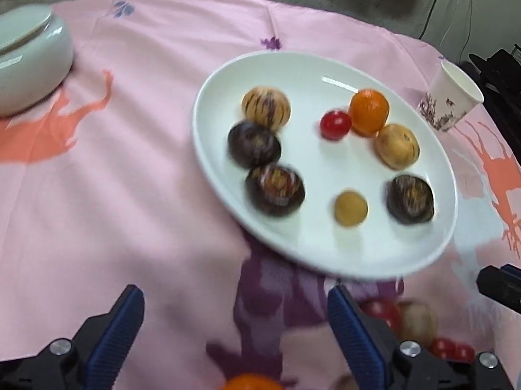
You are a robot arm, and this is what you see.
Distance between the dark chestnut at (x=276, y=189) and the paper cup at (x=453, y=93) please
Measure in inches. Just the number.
10.5
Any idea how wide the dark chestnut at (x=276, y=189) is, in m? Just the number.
0.039
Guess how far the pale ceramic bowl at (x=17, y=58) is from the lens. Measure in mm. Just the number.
196
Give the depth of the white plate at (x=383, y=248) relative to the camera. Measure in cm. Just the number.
21.5
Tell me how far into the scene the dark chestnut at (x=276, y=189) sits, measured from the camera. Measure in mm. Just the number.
202
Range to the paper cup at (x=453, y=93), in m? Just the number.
0.259
